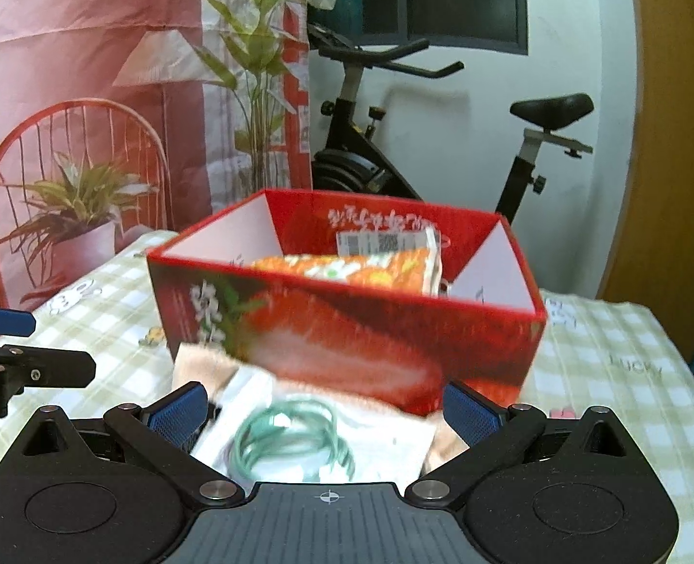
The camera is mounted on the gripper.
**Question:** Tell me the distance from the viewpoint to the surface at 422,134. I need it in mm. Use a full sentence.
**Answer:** From the lens, the surface at 422,134 is about 1250 millimeters away.

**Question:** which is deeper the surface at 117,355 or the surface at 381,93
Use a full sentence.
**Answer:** Of the surface at 117,355 and the surface at 381,93, the more distant from the viewpoint is the surface at 381,93.

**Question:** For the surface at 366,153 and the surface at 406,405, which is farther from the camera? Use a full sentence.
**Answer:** Given the surface at 366,153 and the surface at 406,405, the farther one from the lens is the surface at 366,153.

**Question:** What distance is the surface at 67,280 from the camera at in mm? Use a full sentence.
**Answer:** Judging by eye, the surface at 67,280 is 524 millimeters from the camera.

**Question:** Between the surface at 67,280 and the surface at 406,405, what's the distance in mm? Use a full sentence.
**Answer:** The distance of the surface at 67,280 from the surface at 406,405 is about 632 millimeters.

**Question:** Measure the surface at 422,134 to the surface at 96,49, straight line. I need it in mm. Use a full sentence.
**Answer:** The estimated distance from the surface at 96,49 to the surface at 422,134 is 1104 millimeters.

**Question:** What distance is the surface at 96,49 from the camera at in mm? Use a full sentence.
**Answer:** The z-distance from the camera to the surface at 96,49 is 428 millimeters.

